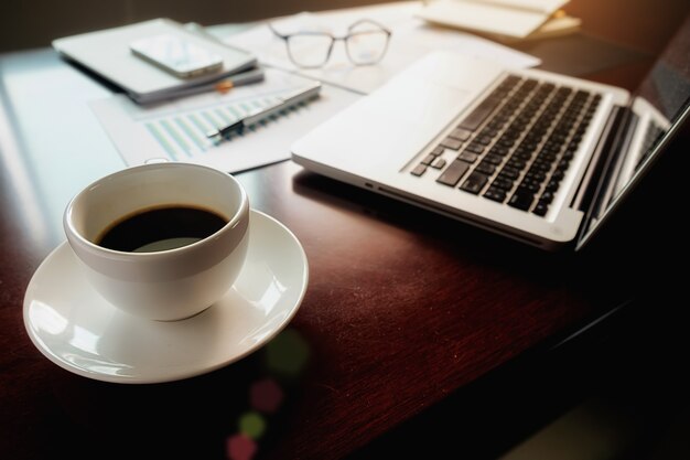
Of the eyeglasses seen at x=322, y=43 and the white coffee cup seen at x=166, y=267, is the latter farther from the camera? (Y/N)
N

Guess how far pixel x=120, y=55 is from the lens. (in cm) Tell me briefly.
I'd estimate 73.1 cm.

Relative to the camera, is the white saucer seen at x=165, y=343 farther off than the laptop keyboard seen at x=515, y=143? (Y/N)
N

Distance of the white notepad seen at x=137, y=70 from the lens? (in cm) Tell me briefly.
I'd estimate 70.0 cm.

The white paper document seen at x=214, y=114 is it farther from camera than pixel x=158, y=302? (Y/N)
Y

Could you tell me how far apart the laptop keyboard seen at x=515, y=143 and the white paper document seen at x=214, y=114 really are? (in cm) Tell me briefly.
Looks like 28.2 cm.

What's the z-distance of pixel x=352, y=228 from the camera? (in cm) Tell me briefly.
50.3 cm from the camera.

